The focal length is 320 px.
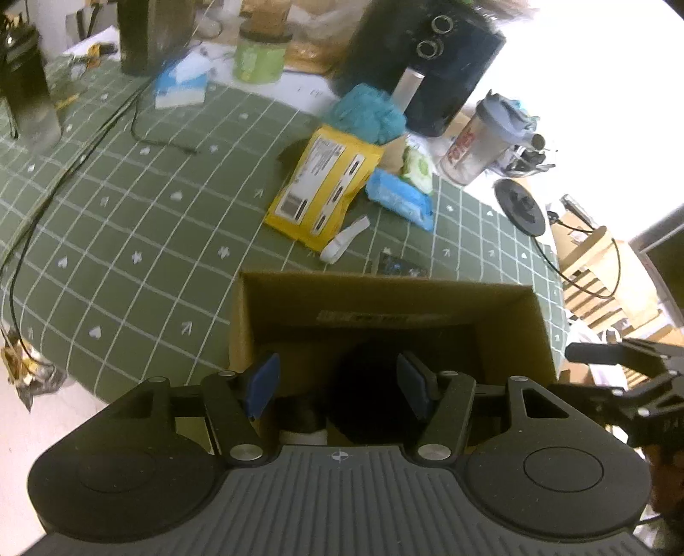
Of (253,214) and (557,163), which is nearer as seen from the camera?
(253,214)

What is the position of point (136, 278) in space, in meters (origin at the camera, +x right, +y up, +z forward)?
(-0.220, 0.006, 0.295)

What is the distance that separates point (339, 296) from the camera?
0.213 m

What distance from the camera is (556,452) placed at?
0.161ft

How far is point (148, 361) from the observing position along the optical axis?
0.270 meters

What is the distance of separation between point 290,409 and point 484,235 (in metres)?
0.426

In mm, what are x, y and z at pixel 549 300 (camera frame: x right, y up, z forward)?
(396, -30, 506)

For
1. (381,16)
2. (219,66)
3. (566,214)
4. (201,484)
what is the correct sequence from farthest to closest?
(566,214) → (219,66) → (381,16) → (201,484)

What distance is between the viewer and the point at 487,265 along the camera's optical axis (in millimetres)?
475

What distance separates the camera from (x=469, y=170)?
0.487 m

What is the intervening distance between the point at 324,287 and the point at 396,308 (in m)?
0.070

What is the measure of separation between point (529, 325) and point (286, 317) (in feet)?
0.702

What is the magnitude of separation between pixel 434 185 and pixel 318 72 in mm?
341

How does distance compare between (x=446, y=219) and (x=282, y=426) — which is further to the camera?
(x=446, y=219)

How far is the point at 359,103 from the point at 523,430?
439 millimetres

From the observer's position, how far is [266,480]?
0.050m

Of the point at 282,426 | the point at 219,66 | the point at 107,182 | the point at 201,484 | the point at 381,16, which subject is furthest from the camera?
the point at 219,66

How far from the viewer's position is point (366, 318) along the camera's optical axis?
25.4 cm

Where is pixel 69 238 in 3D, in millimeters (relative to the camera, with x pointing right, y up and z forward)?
(-325, 56, 279)

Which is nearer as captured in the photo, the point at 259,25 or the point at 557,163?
the point at 259,25

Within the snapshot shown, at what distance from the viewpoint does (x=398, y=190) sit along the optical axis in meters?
0.443

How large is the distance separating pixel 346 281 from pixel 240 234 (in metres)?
0.207

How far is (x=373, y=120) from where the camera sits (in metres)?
0.404
